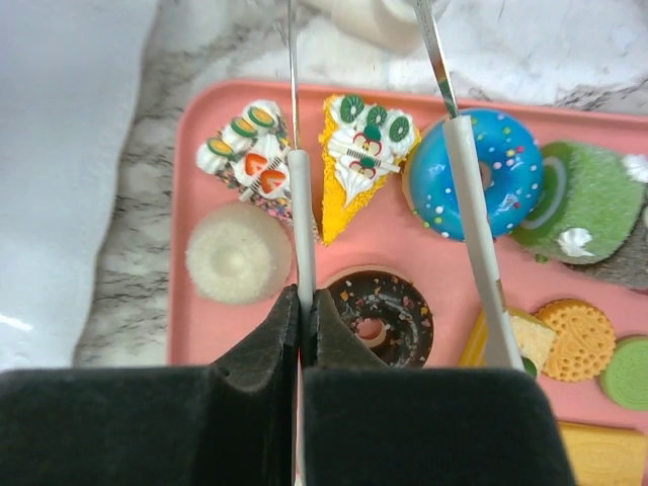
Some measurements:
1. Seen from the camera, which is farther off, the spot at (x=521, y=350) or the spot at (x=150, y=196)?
the spot at (x=150, y=196)
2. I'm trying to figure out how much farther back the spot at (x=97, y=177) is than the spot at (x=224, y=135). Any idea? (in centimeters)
2.8 centimetres
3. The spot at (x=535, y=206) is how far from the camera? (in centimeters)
19.8 centimetres
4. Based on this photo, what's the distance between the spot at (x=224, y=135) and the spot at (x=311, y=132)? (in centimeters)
5.2 centimetres
